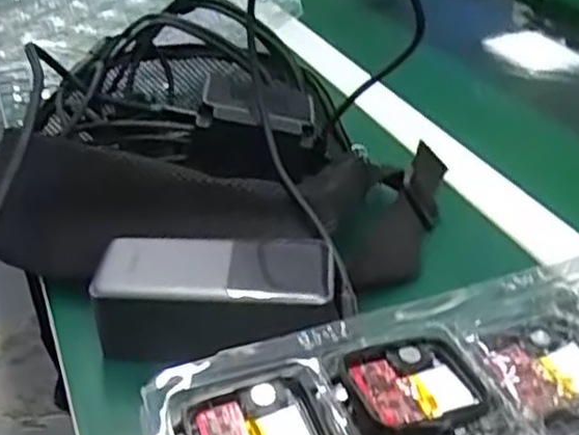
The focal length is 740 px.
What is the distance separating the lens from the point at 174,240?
41.8cm

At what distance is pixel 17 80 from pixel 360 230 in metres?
0.430

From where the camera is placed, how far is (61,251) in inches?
17.28

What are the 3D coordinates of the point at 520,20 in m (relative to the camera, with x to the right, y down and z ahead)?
(0.344, -0.295, 1.160)

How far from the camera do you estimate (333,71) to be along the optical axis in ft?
2.686

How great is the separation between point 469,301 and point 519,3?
3.182 feet

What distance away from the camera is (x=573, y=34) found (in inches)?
41.99

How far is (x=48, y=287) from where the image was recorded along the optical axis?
17.65 inches

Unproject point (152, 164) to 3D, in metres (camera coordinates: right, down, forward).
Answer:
(-0.088, -0.034, 0.472)

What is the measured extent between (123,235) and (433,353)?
22.2cm

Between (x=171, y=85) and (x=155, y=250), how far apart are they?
0.802 ft

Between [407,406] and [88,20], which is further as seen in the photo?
[88,20]

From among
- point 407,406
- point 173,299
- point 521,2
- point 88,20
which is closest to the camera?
point 407,406

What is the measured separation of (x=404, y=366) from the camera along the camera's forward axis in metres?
0.260

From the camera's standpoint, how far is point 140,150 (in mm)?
487

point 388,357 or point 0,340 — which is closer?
point 388,357

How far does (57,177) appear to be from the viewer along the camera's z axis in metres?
0.456

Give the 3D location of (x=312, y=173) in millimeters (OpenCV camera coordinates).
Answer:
(15, -29, 509)

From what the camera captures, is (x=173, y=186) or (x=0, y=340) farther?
(x=0, y=340)

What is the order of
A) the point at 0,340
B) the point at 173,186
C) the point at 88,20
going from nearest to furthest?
the point at 173,186 < the point at 88,20 < the point at 0,340

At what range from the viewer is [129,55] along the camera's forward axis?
1.865 ft

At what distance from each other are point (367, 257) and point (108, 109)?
196 millimetres

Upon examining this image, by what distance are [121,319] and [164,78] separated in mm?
277
